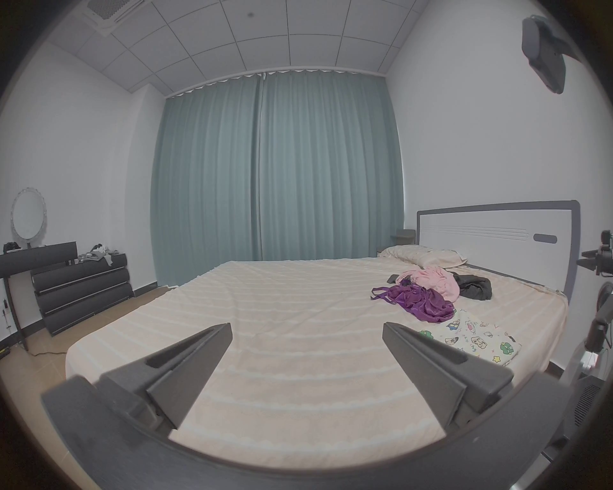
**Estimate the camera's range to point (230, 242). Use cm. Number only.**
178.9

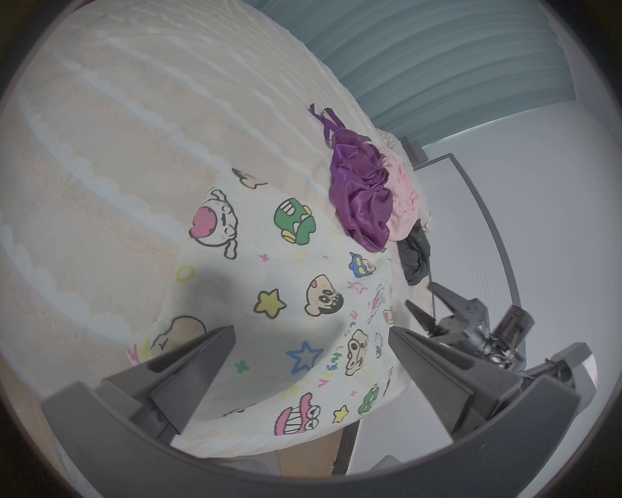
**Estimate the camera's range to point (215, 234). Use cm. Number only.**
12.0

